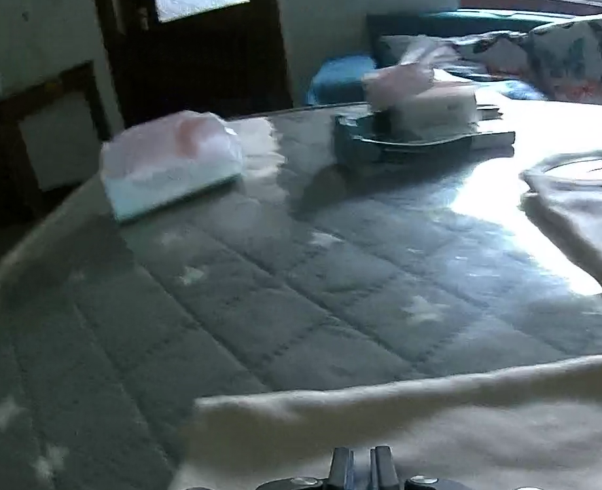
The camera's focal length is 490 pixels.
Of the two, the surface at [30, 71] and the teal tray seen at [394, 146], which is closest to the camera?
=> the teal tray seen at [394, 146]
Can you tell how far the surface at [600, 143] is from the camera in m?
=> Looks like 0.434m.
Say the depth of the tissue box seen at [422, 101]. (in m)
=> It's 0.447m away.
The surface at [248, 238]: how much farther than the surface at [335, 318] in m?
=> by 0.094m
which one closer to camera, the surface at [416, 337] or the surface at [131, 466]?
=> It looks like the surface at [131, 466] is nearer.
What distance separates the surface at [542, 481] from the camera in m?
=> It's about 0.136m away.
